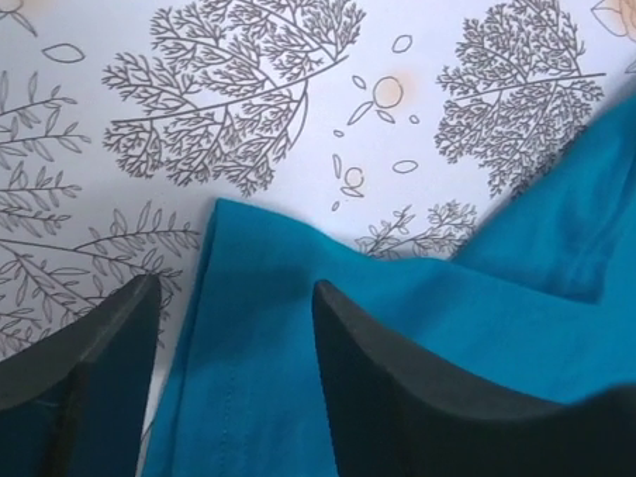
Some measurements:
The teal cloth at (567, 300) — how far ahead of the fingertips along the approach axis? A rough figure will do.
0.02 metres
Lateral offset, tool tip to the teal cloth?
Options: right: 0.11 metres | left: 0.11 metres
right: 0.11 metres
